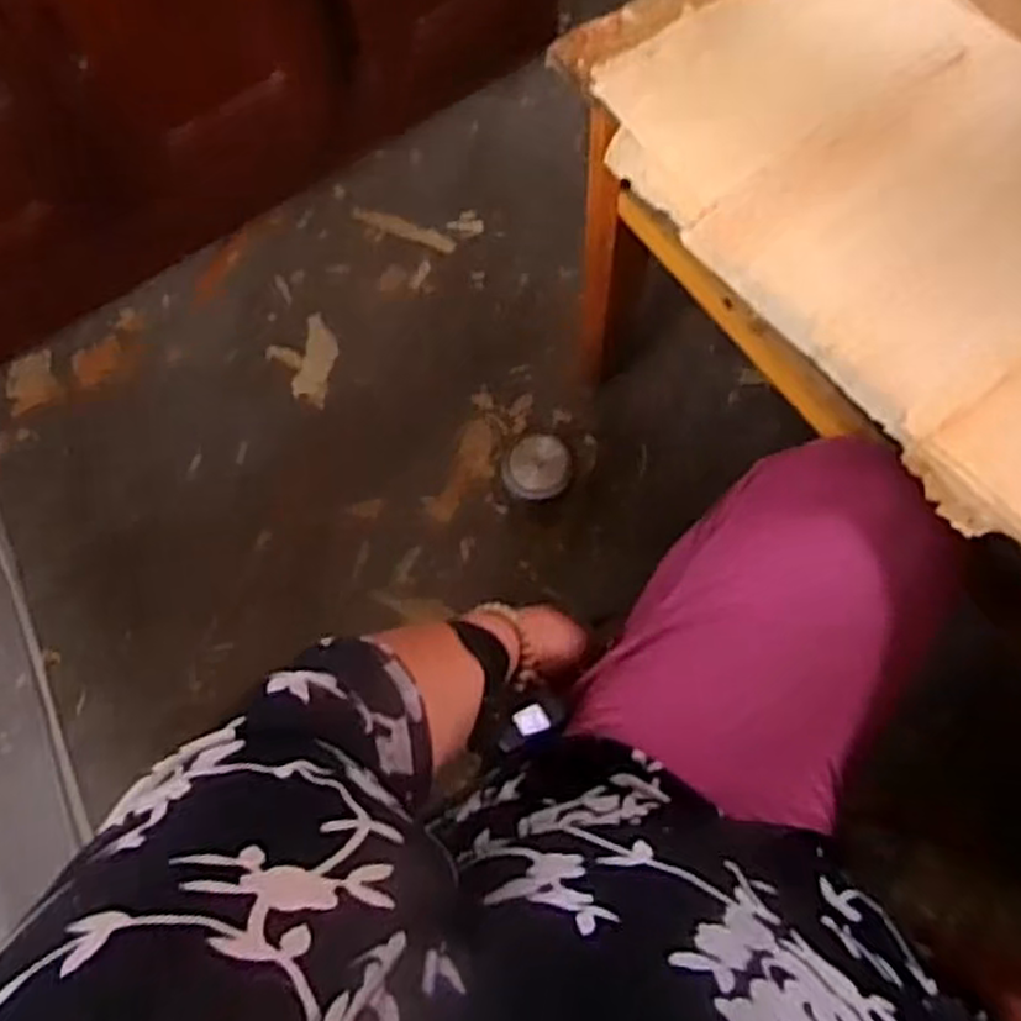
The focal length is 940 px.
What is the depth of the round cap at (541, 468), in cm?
93.5
